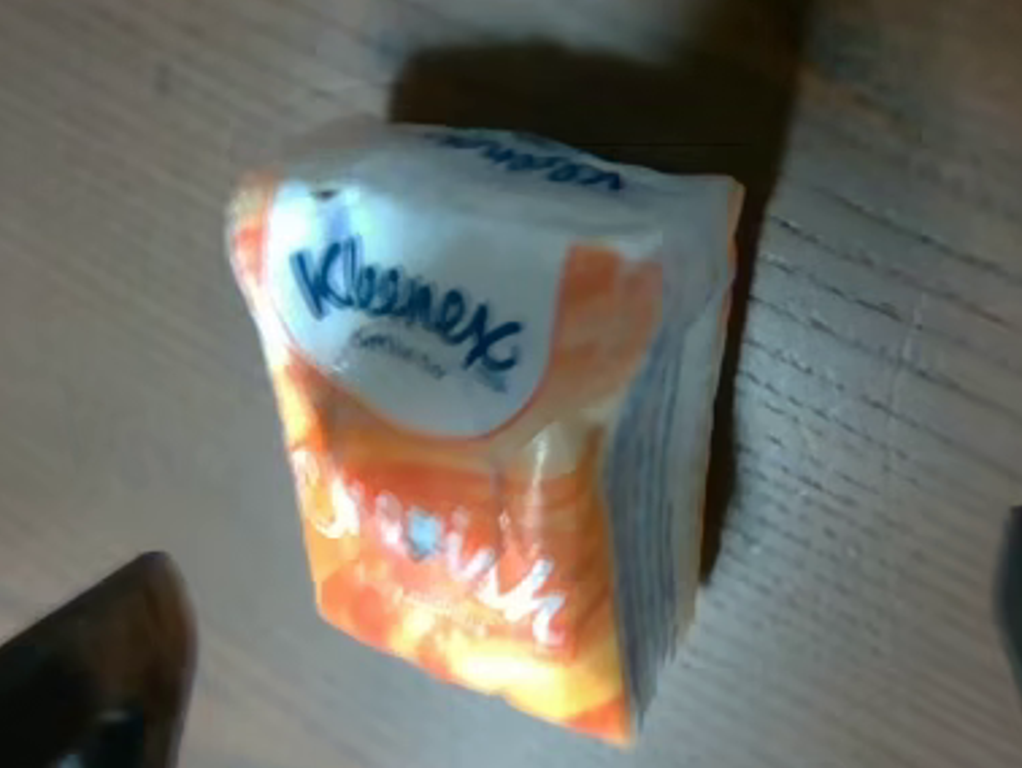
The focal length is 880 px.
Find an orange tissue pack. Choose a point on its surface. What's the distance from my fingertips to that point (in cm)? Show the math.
Where the fingertips would meet: pixel (566, 607), depth ≈ 9.5 cm
Orange tissue pack: pixel (482, 274), depth ≈ 9.1 cm
Forward = object depth − fingertip depth = 9.1 − 9.5 = -0.4 cm
Right of the fingertips ≈ -0.9 cm
Down from the fingertips ≈ -3.6 cm
Total distance = √(forward² + right² + down²) = √((-0.4)² + (-0.9)² + (-3.6)²) = 3.7 cm
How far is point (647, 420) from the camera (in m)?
0.100
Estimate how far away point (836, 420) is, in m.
0.120
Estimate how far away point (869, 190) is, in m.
0.105
